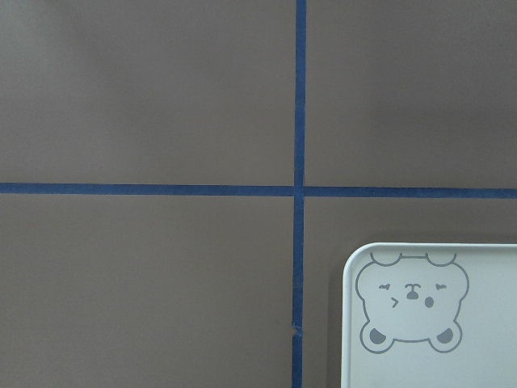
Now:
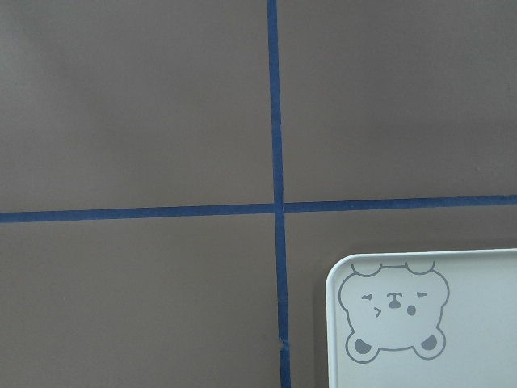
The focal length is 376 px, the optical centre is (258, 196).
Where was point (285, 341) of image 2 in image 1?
[298, 327]
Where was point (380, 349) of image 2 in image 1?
[394, 340]
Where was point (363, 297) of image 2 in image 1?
[380, 286]
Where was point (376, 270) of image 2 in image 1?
[396, 260]
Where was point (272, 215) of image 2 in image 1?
[291, 198]
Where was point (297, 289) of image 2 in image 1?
[313, 276]
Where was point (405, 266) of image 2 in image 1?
[426, 257]
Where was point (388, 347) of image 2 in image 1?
[403, 338]
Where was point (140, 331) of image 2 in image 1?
[150, 311]
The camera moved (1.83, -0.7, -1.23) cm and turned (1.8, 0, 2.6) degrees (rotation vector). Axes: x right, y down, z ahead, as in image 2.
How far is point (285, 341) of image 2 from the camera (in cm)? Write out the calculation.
Same point in image 1: (298, 327)
Lens distortion: small
With the camera's turn undone = (298, 327) rotated by (-1.8, 0, -2.6) degrees = (305, 338)
Disparity in x = 305 - 285 = 20 px
Pixels from centre = 305 - 258 = 47 px
Depth = (focal length * move right - pixels from centre * move ahead) / disparity = (376 * 1.83 - 47 * (-1.23)) / 20 = (688.08 - (-57.81)) / 20 = 745.89 / 20 = 37.3 cm
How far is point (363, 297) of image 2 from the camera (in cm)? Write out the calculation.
Same point in image 1: (380, 286)
Lens distortion: small
With the camera's turn undone = (380, 286) rotated by (-1.8, 0, -2.6) degrees = (385, 293)
Disparity in x = 385 - 363 = 22 px
Pixels from centre = 385 - 258 = 127 px
Depth = (focal length * move right - pixels from centre * move ahead) / disparity = (376 * 1.83 - 127 * (-1.23)) / 22 = (688.08 - (-156.21)) / 22 = 844.29 / 22 = 38.4 cm
